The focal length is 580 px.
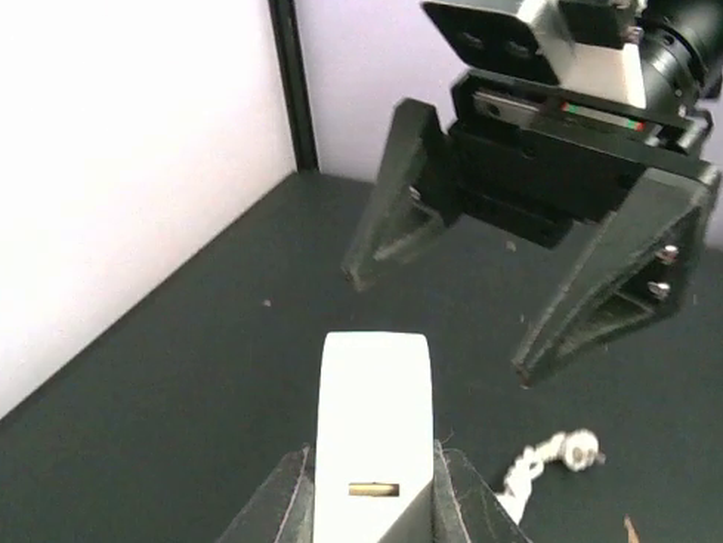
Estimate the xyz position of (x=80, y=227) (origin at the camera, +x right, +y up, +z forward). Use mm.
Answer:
(-321, 51, 666)

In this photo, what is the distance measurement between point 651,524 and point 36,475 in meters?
0.55

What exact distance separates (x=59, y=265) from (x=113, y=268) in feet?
0.24

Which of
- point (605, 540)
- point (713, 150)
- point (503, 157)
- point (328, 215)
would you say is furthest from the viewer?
point (328, 215)

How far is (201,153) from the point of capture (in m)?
0.81

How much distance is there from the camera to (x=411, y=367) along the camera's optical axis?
88mm

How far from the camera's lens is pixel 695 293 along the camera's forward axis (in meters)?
0.66

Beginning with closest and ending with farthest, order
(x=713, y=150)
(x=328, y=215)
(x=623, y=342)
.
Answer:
1. (x=623, y=342)
2. (x=713, y=150)
3. (x=328, y=215)

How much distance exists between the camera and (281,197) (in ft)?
2.97

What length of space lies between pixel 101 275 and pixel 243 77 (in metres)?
0.36

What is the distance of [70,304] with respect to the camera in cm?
67.5

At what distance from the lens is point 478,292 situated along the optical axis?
697 mm

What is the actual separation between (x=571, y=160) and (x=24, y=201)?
0.57 m

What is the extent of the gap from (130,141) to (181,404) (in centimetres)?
32.5

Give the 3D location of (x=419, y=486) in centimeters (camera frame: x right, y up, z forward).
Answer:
(0.8, -3.0, 7.9)

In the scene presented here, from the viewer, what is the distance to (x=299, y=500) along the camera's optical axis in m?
0.08

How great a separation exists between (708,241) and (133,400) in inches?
29.64

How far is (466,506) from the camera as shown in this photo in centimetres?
7.2

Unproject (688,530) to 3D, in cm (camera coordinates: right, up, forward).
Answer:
(26.2, -20.7, 45.4)

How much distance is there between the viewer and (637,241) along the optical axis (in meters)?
0.18

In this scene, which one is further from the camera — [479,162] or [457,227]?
[457,227]

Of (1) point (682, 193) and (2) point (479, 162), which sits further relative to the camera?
(2) point (479, 162)

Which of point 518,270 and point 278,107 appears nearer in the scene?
point 518,270
